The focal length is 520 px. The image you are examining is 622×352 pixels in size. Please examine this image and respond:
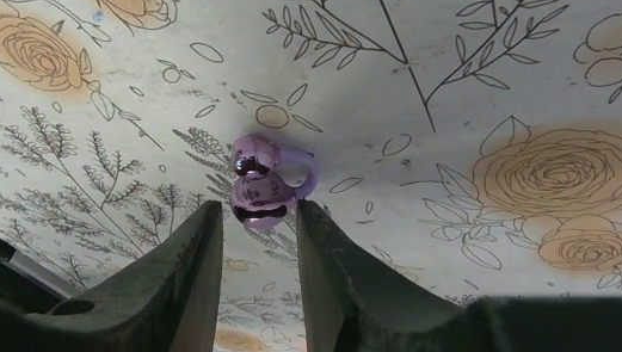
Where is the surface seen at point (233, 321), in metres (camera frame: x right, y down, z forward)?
(-0.042, 0.078, 0.278)

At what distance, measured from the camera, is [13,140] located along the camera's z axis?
0.534ft

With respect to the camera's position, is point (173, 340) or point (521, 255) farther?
point (521, 255)

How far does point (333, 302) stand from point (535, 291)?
0.479 ft

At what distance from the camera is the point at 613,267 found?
0.578 feet

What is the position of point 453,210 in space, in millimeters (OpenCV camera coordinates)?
(42, 10, 162)

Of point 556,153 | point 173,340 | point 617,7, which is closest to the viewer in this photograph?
point 173,340

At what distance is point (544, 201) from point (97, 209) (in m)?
0.155

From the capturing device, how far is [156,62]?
0.410 ft

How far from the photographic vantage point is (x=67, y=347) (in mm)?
42

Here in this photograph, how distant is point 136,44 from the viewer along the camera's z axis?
0.396 feet

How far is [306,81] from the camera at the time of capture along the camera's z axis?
125 mm

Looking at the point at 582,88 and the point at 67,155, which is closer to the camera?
the point at 582,88

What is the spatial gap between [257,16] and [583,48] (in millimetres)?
67

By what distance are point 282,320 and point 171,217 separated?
0.327ft

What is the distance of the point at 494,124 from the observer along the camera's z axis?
0.129 metres

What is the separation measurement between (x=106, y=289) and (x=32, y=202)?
0.141 m

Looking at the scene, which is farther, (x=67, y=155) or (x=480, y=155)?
(x=67, y=155)

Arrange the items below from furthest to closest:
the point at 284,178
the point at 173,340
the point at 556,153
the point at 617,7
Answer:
1. the point at 284,178
2. the point at 556,153
3. the point at 617,7
4. the point at 173,340

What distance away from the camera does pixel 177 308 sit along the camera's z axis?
0.252 feet

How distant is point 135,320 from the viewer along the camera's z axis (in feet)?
0.205

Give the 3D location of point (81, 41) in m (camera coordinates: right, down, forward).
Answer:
(-0.057, -0.034, 0.122)

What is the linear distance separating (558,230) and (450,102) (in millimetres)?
66
